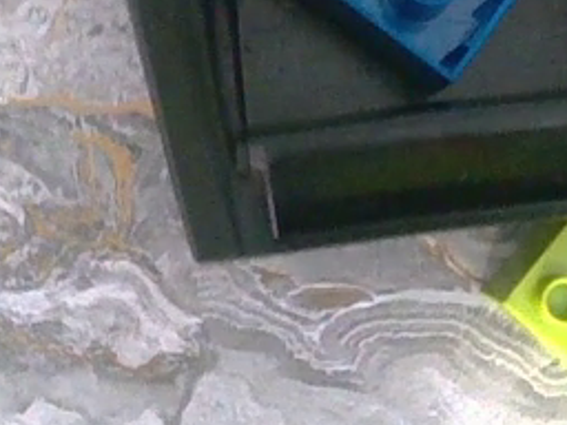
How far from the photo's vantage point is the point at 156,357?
0.617 ft

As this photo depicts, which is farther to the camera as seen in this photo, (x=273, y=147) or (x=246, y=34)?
(x=246, y=34)

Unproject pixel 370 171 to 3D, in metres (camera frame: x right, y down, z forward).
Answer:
(0.015, -0.007, 0.148)

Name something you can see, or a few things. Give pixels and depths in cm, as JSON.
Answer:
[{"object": "black bin", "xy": [209, 125], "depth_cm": 13.1}]

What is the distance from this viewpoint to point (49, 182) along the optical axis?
188 mm

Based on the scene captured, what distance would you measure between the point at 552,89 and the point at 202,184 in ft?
0.286

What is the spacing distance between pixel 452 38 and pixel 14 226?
0.100 m

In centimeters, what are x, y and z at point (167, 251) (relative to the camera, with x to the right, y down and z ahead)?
(-2.5, 0.8, 18.8)

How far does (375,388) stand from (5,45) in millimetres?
108

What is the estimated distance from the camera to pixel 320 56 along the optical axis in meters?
0.185

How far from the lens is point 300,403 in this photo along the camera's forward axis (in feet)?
0.618

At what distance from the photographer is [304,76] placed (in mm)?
185

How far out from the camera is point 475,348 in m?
0.188

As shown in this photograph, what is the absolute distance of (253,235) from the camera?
0.502 feet

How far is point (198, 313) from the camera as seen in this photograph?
0.617 ft

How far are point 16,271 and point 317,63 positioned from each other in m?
0.078

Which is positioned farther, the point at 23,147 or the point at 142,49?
the point at 23,147

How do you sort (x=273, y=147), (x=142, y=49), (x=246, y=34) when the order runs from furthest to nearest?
(x=246, y=34), (x=273, y=147), (x=142, y=49)
